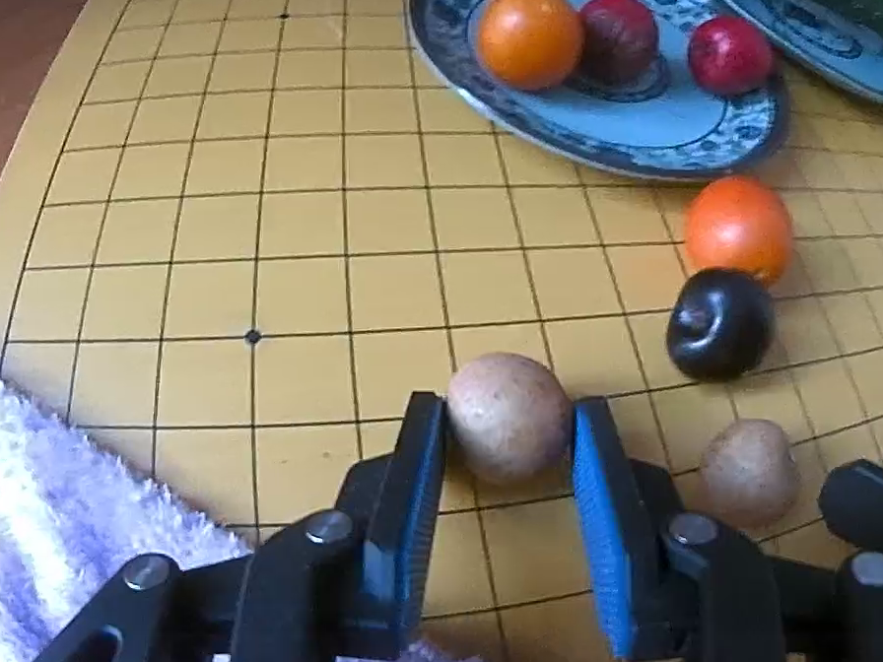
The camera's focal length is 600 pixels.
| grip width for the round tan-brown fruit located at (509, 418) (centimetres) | 2.3 |
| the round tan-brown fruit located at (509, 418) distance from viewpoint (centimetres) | 10.8 |
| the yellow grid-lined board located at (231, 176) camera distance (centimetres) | 15.6 |
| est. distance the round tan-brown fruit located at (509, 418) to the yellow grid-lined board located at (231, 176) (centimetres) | 10.4 |
